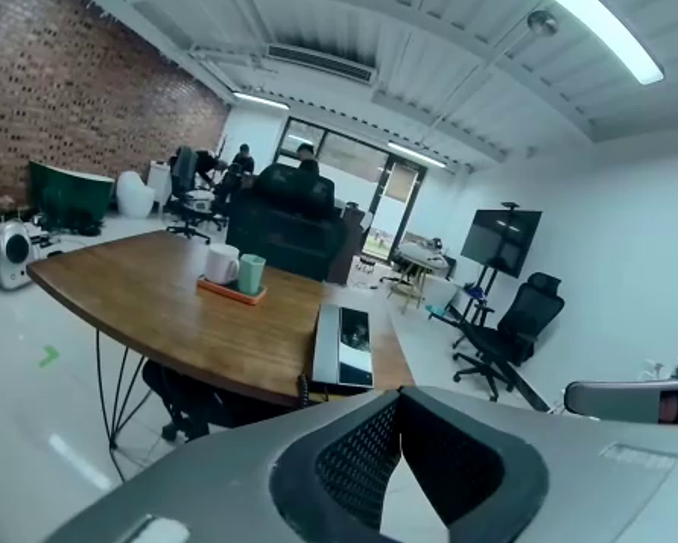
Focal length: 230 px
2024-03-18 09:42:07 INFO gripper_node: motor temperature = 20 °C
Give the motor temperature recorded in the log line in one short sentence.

The motor temperature recorded is 20 °C.

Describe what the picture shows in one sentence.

A wide-angle view of a bright room shows a wooden table with two cups on a tray, several black chairs, a screen on a stand, a brick wall and people in the background.

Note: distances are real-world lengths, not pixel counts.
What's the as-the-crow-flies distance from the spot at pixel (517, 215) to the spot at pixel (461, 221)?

roughly 1.86 metres

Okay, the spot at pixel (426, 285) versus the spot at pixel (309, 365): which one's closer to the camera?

the spot at pixel (309, 365)

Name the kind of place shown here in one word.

Office

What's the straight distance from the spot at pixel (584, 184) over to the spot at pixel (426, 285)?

roughly 2.33 metres

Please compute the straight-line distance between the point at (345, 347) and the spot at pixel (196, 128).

roughly 5.29 metres

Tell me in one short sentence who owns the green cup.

I can't tell from the photo who owns the green cup.

